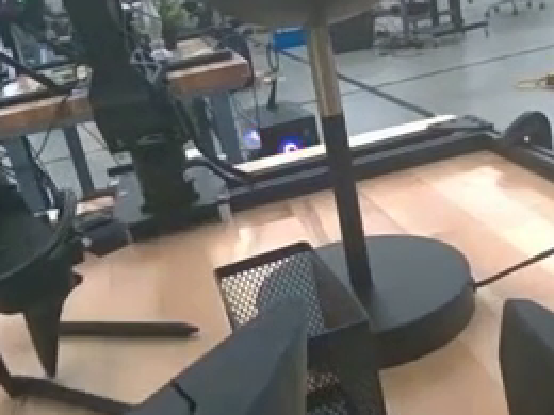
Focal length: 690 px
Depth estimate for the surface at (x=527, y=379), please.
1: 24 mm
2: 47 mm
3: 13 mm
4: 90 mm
4
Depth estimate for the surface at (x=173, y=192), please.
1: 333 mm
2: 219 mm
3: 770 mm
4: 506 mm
3
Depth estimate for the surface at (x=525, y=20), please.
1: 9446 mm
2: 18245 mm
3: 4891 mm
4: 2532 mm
3
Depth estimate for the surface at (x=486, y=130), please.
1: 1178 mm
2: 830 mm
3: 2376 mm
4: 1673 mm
2
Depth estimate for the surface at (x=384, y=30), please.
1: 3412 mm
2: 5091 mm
2
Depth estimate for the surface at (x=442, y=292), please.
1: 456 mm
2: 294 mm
1
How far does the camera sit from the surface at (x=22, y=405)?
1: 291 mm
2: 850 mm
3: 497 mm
3
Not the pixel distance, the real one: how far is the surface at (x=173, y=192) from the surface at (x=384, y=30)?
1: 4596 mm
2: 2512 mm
1
